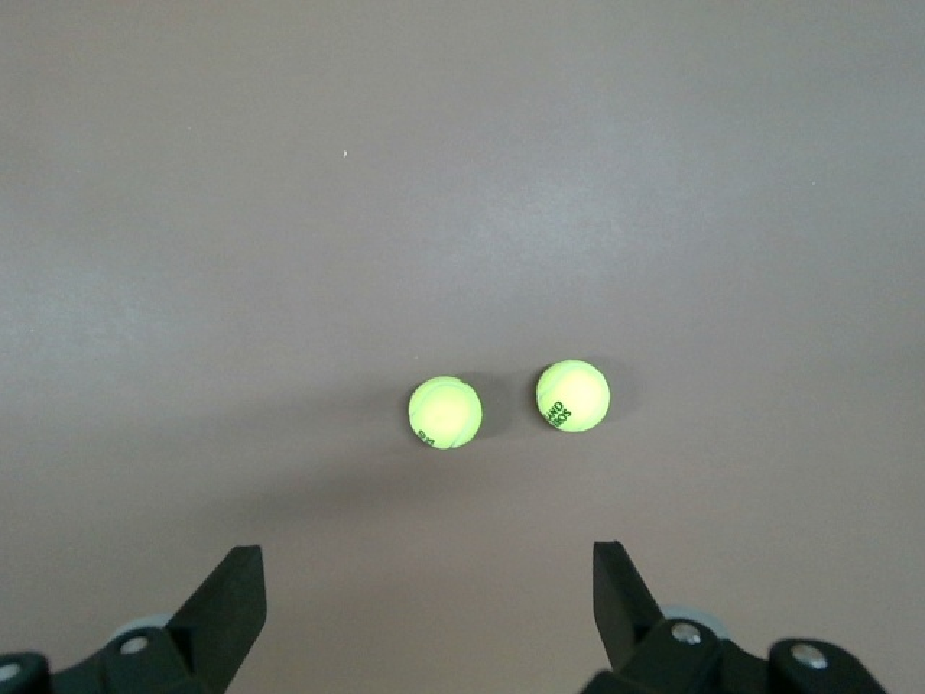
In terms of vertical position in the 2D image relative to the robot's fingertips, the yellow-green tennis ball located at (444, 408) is further up.
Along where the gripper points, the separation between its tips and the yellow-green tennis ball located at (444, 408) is 13 inches.
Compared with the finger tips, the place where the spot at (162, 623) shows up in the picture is lower.
